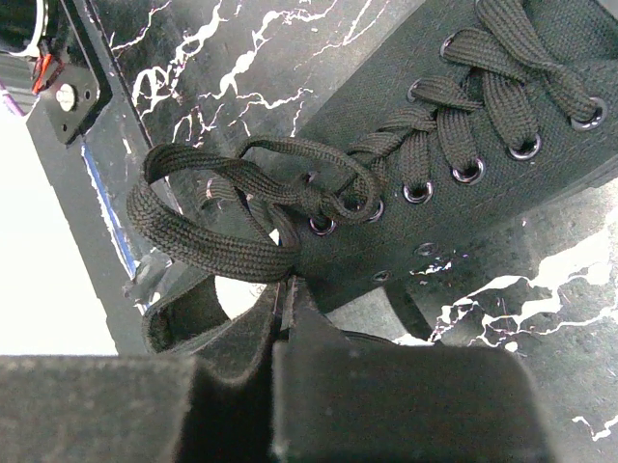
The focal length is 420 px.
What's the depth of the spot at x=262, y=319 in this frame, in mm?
roughly 100 mm

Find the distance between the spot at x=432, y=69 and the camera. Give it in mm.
roughly 139 mm

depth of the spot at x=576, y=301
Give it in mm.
roughly 156 mm

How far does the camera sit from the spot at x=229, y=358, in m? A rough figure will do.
roughly 0.08 m

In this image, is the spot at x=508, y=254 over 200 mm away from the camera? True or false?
false

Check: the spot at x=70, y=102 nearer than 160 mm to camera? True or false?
false

